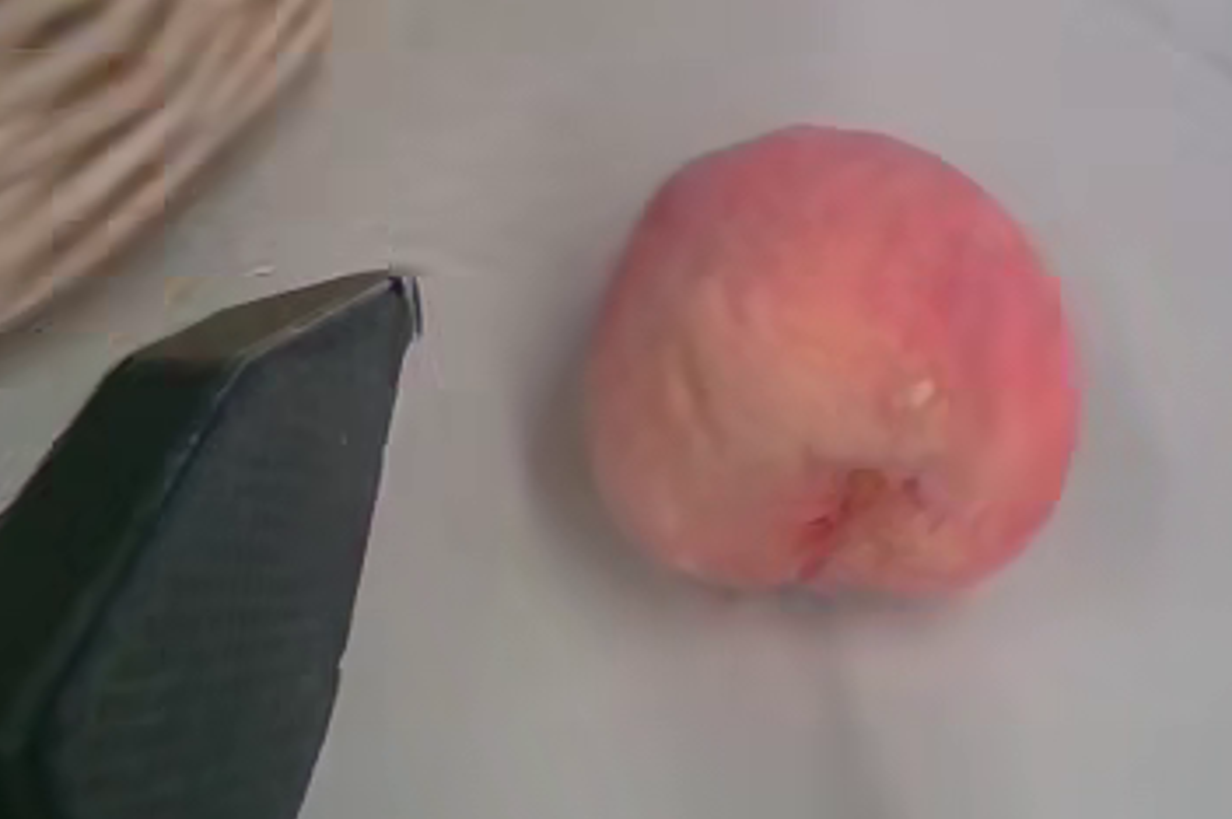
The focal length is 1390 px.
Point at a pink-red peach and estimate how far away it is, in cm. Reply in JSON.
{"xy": [831, 369], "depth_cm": 16.2}
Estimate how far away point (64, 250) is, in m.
0.161
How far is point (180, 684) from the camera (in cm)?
6.4
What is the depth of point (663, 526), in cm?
16.9
